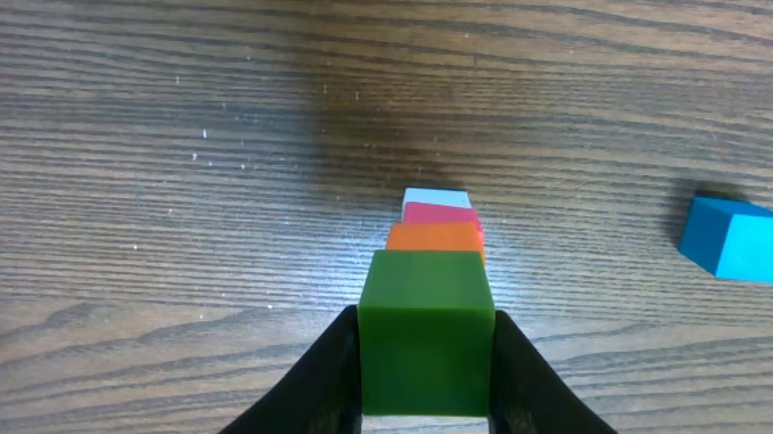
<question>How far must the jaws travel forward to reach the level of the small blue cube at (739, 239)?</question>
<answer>Something like 6.7 centimetres.</answer>
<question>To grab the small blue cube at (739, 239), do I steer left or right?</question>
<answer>Right, I think.</answer>
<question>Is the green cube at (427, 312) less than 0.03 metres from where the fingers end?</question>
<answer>yes</answer>
